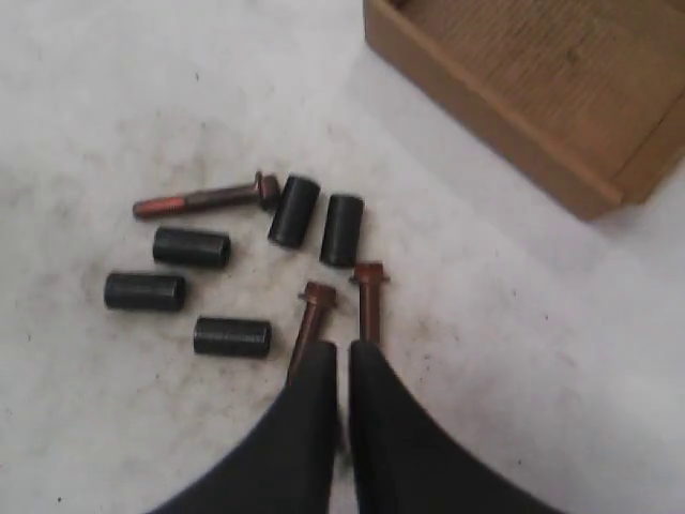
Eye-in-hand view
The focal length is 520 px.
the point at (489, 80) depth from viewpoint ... 28.2 centimeters.
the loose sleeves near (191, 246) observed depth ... 25.3 centimeters.
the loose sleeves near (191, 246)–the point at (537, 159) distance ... 17.0 centimeters.
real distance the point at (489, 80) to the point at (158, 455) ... 25.1 centimeters.
